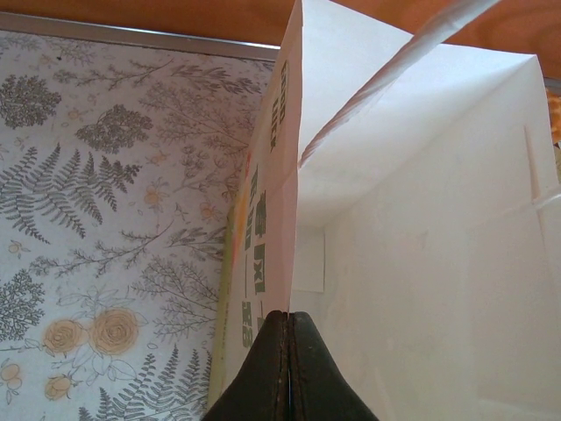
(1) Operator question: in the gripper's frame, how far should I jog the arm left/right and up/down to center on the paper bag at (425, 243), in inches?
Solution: right by 3.4 inches; down by 1.6 inches
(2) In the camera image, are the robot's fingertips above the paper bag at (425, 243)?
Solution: no
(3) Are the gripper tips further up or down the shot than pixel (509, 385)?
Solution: up
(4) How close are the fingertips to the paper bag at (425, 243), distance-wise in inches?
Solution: around 5.8 inches
